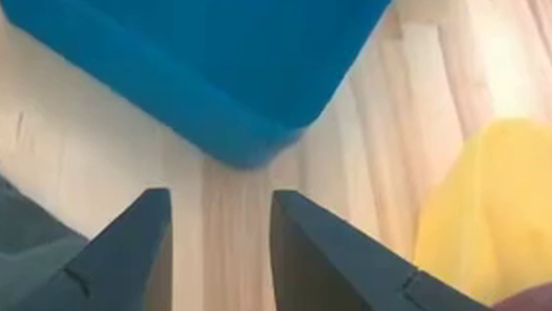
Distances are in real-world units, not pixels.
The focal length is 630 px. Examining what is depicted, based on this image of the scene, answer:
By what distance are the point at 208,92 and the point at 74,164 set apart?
85mm

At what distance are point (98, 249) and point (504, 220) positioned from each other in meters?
0.284

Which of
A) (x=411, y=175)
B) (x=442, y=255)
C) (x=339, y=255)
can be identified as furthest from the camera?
(x=411, y=175)

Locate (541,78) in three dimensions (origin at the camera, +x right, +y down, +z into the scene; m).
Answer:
(0.151, -0.046, 0.394)

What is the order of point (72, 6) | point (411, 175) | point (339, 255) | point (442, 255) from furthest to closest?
point (411, 175) > point (442, 255) > point (72, 6) > point (339, 255)

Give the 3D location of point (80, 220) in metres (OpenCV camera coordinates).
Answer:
(-0.090, 0.030, 0.285)

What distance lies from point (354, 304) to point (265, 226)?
23.6 cm

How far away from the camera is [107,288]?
0.068 m

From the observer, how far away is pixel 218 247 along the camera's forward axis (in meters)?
0.299

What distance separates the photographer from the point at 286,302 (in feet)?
0.323

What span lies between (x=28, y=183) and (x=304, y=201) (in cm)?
21.9

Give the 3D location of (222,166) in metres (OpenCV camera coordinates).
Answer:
(-0.027, 0.005, 0.316)

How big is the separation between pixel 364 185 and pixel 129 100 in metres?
0.127

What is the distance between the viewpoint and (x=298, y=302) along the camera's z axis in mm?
94

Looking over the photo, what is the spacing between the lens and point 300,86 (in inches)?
13.61

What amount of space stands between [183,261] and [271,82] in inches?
4.29

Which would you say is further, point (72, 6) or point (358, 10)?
point (358, 10)

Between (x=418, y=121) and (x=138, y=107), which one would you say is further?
(x=418, y=121)

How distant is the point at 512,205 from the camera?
1.060ft

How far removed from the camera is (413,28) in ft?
1.267

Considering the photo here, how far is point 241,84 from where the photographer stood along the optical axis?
33.7cm

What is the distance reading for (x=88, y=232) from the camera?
284mm

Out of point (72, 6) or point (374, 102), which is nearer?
point (72, 6)
